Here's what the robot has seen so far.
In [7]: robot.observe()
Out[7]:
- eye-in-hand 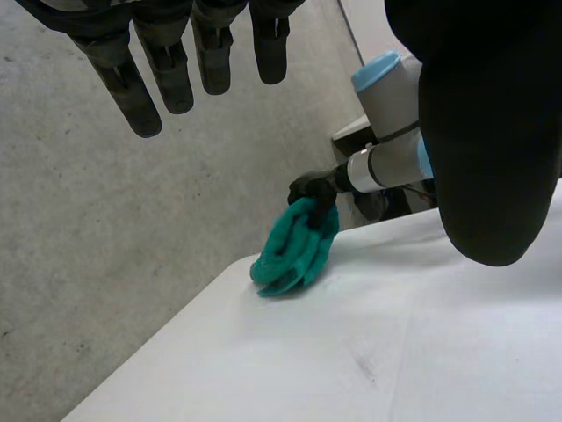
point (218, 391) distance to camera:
432 millimetres
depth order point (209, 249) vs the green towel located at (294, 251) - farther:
point (209, 249)
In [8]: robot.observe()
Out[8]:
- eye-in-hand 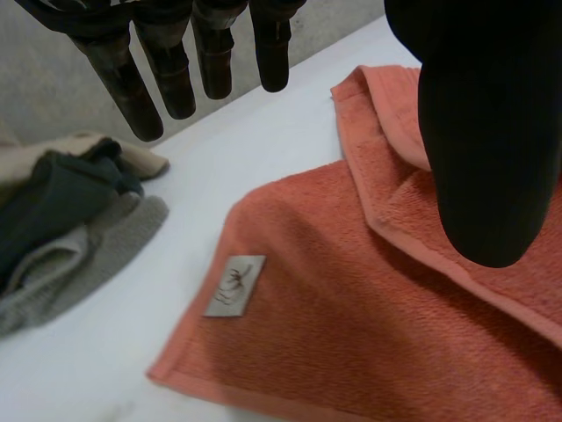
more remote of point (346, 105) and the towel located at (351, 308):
point (346, 105)
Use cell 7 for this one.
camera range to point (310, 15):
1954 millimetres
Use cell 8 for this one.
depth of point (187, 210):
386 millimetres
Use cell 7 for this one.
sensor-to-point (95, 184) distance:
702 millimetres
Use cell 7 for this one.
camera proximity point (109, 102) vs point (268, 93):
point (109, 102)
